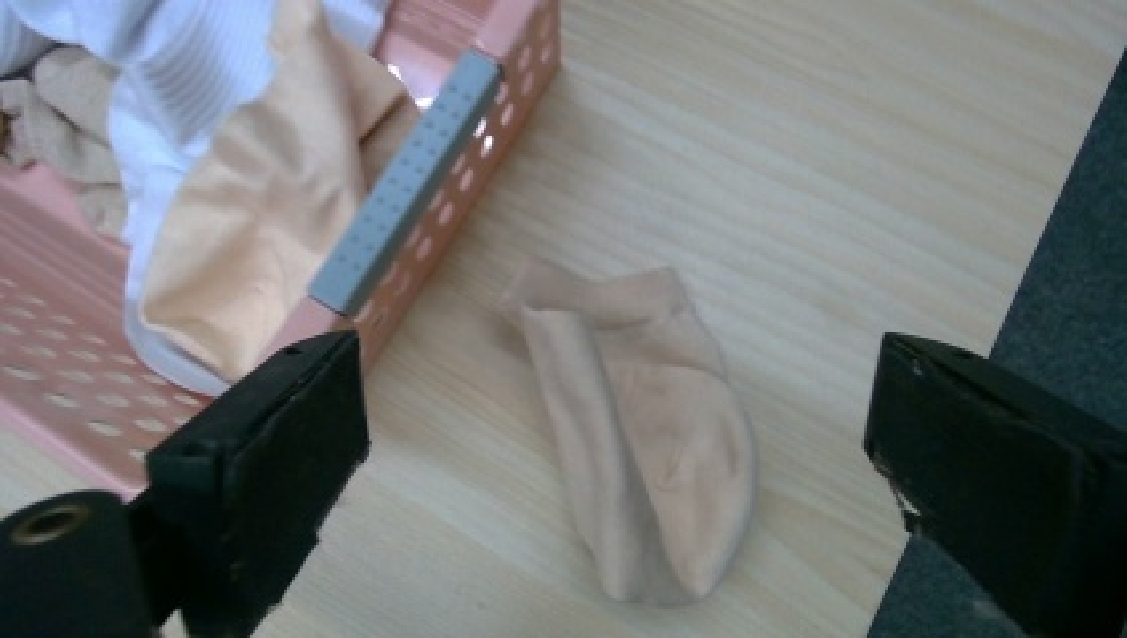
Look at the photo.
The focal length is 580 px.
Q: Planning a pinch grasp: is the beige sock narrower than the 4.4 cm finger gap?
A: No.
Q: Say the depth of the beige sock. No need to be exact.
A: 22 cm.
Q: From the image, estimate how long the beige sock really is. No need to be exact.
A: 12 cm.
